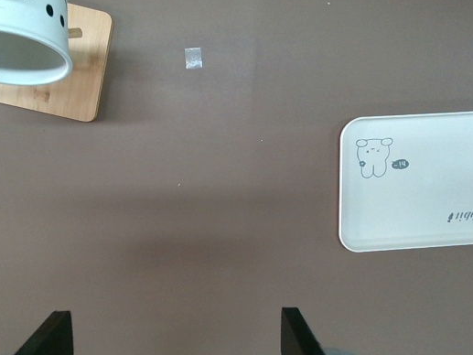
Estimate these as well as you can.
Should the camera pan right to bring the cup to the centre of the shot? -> no
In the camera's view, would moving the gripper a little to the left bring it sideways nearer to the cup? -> yes
